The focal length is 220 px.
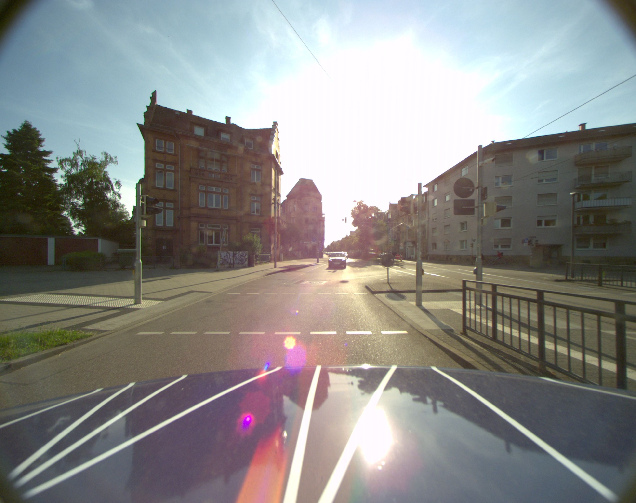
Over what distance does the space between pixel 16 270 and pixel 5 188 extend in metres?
33.0

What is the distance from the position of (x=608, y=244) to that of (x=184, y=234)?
48348mm

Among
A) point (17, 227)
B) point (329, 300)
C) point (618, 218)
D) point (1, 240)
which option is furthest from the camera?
point (17, 227)

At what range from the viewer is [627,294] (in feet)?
29.2

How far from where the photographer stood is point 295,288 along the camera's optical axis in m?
10.7

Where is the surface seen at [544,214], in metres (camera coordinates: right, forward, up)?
(29.29, 29.00, 5.12)

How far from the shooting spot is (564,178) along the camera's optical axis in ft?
92.9

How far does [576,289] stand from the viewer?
10.2 metres

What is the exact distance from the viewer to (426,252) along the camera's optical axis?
47.1 meters

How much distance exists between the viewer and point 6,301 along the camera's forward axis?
681 cm

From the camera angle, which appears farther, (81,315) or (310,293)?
(310,293)

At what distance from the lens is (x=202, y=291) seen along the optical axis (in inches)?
374

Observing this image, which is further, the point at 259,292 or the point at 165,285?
the point at 165,285

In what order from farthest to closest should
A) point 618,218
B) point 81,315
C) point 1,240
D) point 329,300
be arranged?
1. point 618,218
2. point 1,240
3. point 329,300
4. point 81,315

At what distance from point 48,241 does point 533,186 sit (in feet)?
169

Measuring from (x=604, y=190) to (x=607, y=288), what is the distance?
2985 cm

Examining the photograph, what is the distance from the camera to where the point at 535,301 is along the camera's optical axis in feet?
26.4

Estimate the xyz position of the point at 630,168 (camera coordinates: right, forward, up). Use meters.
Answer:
(36.60, 26.22, 10.04)

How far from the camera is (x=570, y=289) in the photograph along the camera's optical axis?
1045 cm

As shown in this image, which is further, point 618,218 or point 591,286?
point 618,218

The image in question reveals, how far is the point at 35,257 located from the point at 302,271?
20.6 meters

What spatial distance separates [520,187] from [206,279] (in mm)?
38935

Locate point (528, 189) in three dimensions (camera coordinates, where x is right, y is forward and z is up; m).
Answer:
(27.71, 29.59, 8.51)
